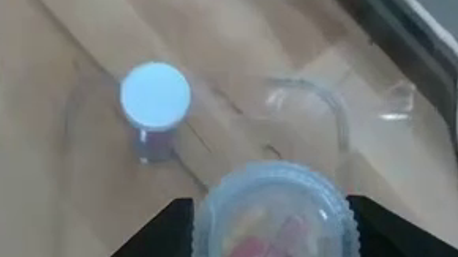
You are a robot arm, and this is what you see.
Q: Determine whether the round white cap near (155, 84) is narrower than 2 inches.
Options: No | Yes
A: Yes
